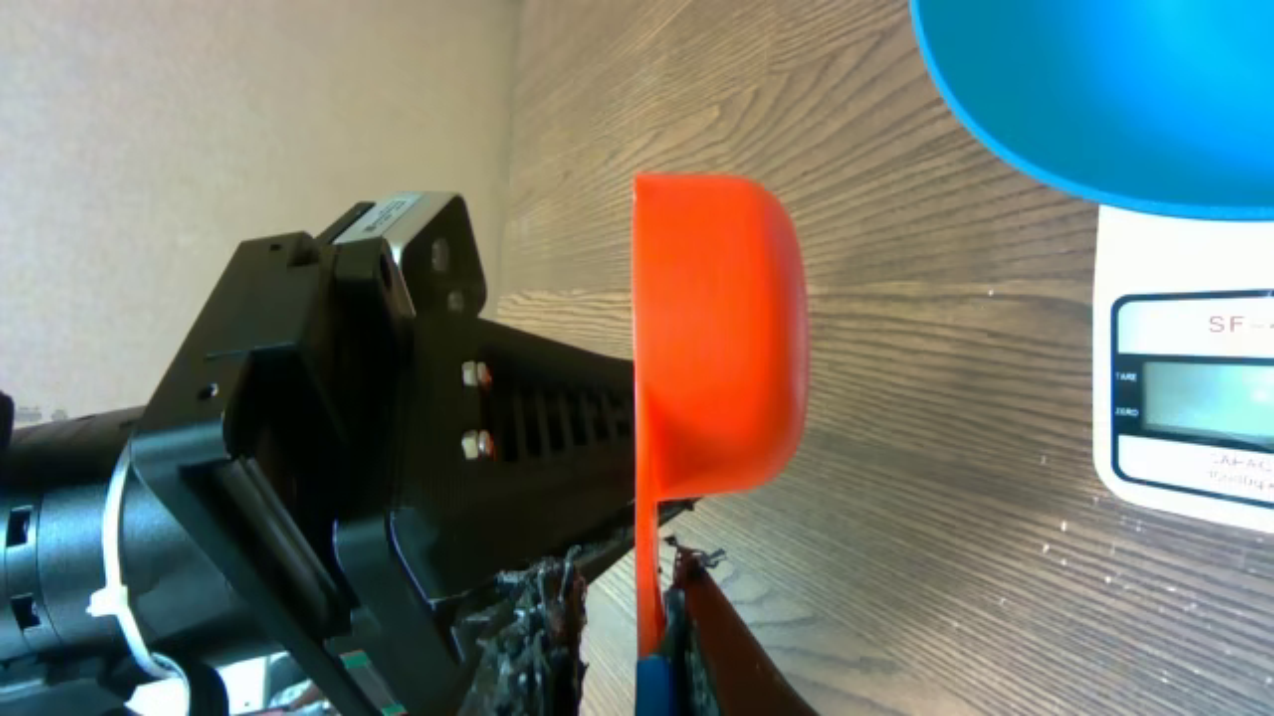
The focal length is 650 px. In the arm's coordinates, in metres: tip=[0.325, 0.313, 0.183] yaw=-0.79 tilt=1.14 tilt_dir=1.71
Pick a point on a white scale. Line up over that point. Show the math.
White scale: pixel (1183, 285)
Spot straight below the gripper: (1198, 525)
Offset right in the picture ≈ 0.012 m (as if seen from straight overhead; perspective puts the point's pixel left of the landing spot)
Offset up in the picture ≈ 0.066 m
Picture right, in the arm's axes = (cos(yaw), sin(yaw)) = (cos(-0.79), sin(-0.79)) = (0.704, -0.710)
Picture up, in the arm's axes = (-sin(yaw), cos(yaw)) = (0.710, 0.704)
Move = offset right * picture right + offset up * picture up = 0.012 * (0.704, -0.710) + 0.066 * (0.710, 0.704) = (0.055, 0.038) m
New position = tip + move = (0.325, 0.313) + (0.055, 0.038) = (0.380, 0.351) m
Distance to move = sqrt(0.055^2 + 0.038^2) = 0.067 m
Lined up before moving (within 0.02 m)? 0.067 >= 0.02, so no
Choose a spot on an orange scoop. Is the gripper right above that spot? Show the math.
Orange scoop: pixel (719, 277)
Spot straight below the gripper: (1198, 525)
Offset right in the picture ≈ 0.015 m (as if seen from straight overhead; perspective puts the point's pixel left of the landing spot)
Offset up in the picture ≈ 0.045 m
Picture right, in the arm's axes = (cos(yaw), sin(yaw)) = (cos(-0.79), sin(-0.79)) = (0.704, -0.710)
Picture up, in the arm's axes = (-sin(yaw), cos(yaw)) = (0.710, 0.704)
Move = offset right * picture right + offset up * picture up = 0.015 * (0.704, -0.710) + 0.045 * (0.710, 0.704) = (0.043, 0.021) m
New position = tip + move = (0.325, 0.313) + (0.043, 0.021) = (0.368, 0.334) m
Distance to move = sqrt(0.043^2 + 0.021^2) = 0.048 m
Lined up (within 0.02 m)? 0.048 >= 0.02, so no
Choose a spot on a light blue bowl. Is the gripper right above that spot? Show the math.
Light blue bowl: pixel (1111, 90)
Spot straight below the gripper: (1198, 525)
Offset right in the picture ≈ 0.013 m (as if seen from straight overhead; perspective puts the point's pixel left of the landing spot)
Offset up in the picture ≈ 0.112 m
Picture right, in the arm's axes = (cos(yaw), sin(yaw)) = (cos(-0.79), sin(-0.79)) = (0.704, -0.710)
Picture up, in the arm's axes = (-sin(yaw), cos(yaw)) = (0.710, 0.704)
Move = offset right * picture right + offset up * picture up = 0.013 * (0.704, -0.710) + 0.112 * (0.710, 0.704) = (0.089, 0.070) m
New position = tip + move = (0.325, 0.313) + (0.089, 0.070) = (0.414, 0.383) m
Distance to move = sqrt(0.089^2 + 0.070^2) = 0.113 m
Lined up (within 0.02 m)? 0.113 >= 0.02, so no
